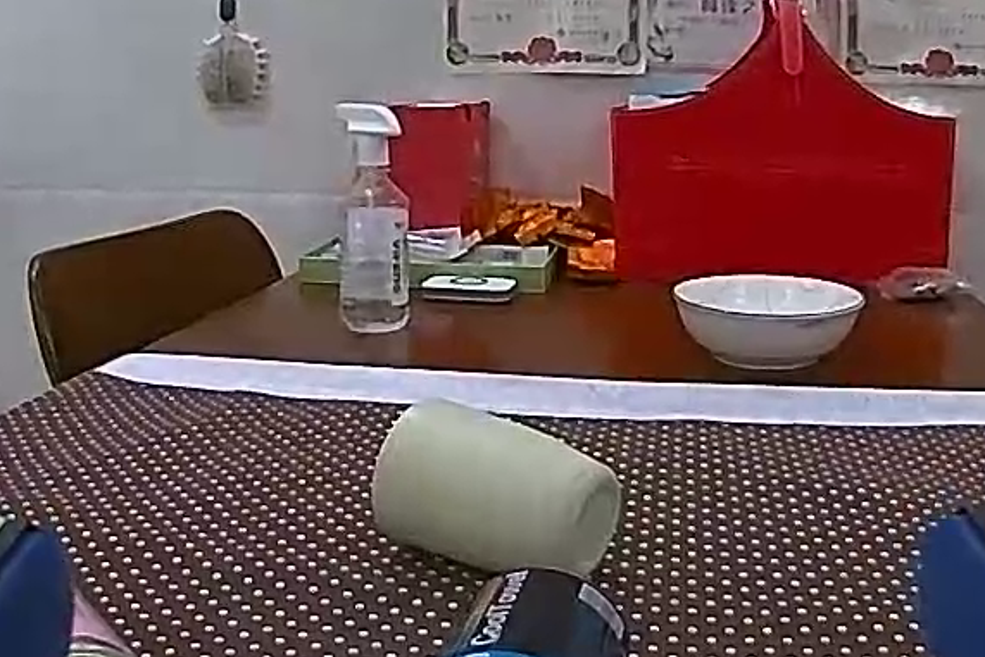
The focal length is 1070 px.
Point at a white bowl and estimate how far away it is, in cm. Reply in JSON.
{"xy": [752, 318], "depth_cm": 86.6}
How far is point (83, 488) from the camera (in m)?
0.603
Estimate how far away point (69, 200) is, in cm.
161.8
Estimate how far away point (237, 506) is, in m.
0.595
